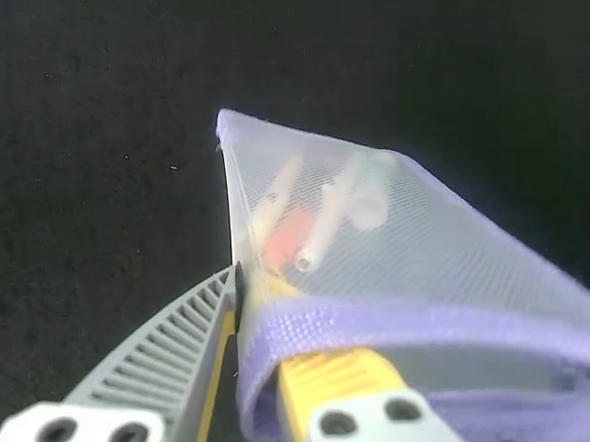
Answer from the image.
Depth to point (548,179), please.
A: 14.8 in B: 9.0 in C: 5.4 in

A

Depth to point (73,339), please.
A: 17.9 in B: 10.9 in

B

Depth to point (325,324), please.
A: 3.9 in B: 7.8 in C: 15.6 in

A

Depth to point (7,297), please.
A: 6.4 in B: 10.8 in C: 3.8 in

B

